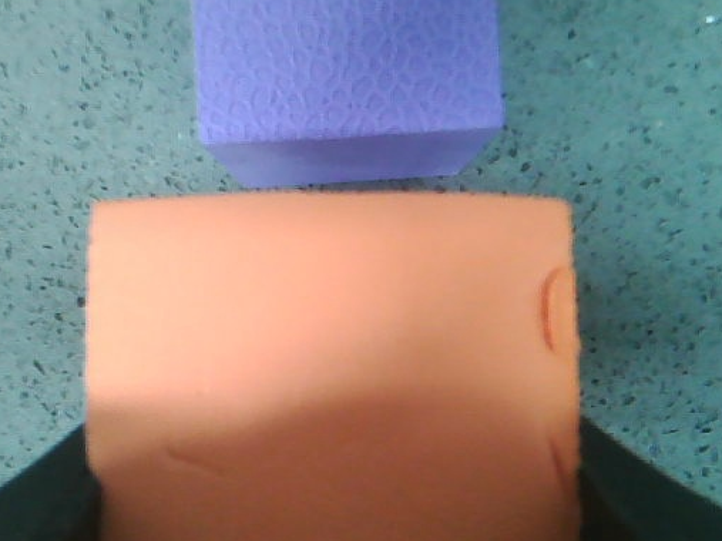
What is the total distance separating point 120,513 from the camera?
8.2 cm

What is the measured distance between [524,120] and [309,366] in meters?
0.14

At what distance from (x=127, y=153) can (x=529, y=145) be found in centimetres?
11.3

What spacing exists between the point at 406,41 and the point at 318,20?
0.02 meters

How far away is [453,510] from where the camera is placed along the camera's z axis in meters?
0.08

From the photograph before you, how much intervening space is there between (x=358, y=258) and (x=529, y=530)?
0.04m

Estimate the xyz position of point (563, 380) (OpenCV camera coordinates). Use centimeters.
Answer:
(2.4, 1.3, 8.6)

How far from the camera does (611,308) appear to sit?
0.644 ft

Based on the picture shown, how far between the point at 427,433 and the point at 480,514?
0.44 inches

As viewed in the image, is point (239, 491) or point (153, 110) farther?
point (153, 110)

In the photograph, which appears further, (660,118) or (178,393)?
(660,118)

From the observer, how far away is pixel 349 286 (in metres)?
0.09

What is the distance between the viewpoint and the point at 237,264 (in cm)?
8.4

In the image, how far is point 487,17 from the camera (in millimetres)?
139

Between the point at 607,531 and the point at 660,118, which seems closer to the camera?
the point at 607,531

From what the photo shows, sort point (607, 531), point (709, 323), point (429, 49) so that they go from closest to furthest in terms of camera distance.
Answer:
point (607, 531) < point (429, 49) < point (709, 323)

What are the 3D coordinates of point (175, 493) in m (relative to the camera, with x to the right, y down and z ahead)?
(-0.022, 0.026, 0.082)

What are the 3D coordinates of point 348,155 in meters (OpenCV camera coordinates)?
(-0.003, -0.026, 0.157)

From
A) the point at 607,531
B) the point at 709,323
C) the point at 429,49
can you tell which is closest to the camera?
the point at 607,531

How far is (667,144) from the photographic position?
7.78 inches

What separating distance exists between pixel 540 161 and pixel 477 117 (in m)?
0.07

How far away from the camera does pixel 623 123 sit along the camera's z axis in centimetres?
19.8

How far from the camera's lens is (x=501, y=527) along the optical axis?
84mm
